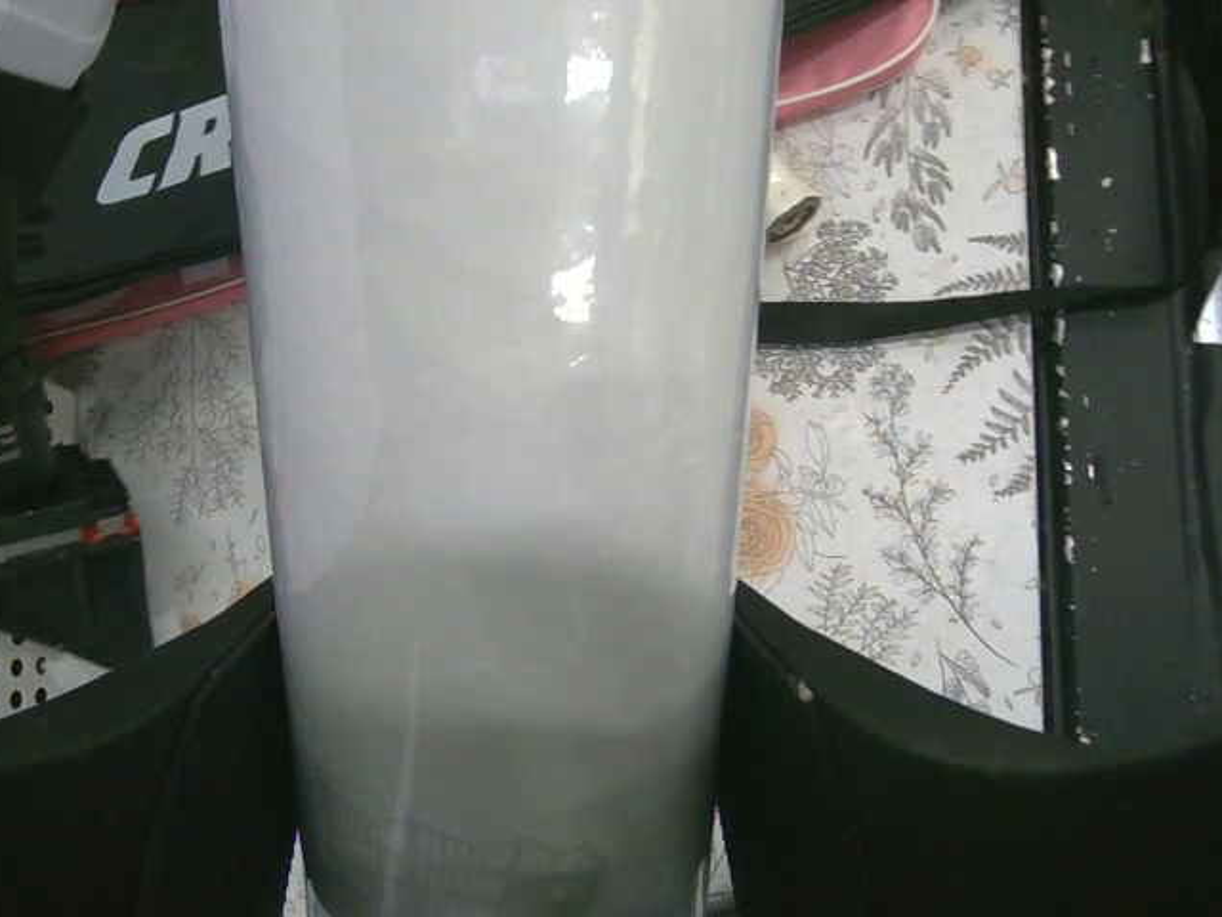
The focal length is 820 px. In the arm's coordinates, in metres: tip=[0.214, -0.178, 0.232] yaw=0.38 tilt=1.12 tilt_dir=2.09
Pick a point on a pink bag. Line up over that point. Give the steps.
Pink bag: pixel (844, 58)
Spot straight below the gripper: (513, 570)
Offset right in the image ≈ 0.096 m
Offset up in the image ≈ 0.242 m
Image right, in the arm's axes = (cos(yaw), sin(yaw)) = (cos(0.38), sin(0.38)) = (0.929, 0.371)
Image up, in the arm's axes = (-sin(yaw), cos(yaw)) = (-0.371, 0.929)
Move = offset right · image right + offset up · image up = 0.096 · (0.929, 0.371) + 0.242 · (-0.371, 0.929) = (-0.001, 0.260) m
New position = tip + move = (0.214, -0.178) + (-0.001, 0.260) = (0.213, 0.082) m
Length of the move = √((-0.001)² + 0.260²) = 0.260 m
Lined up before the move (within 0.02 m)? 0.260 ≥ 0.02, so no
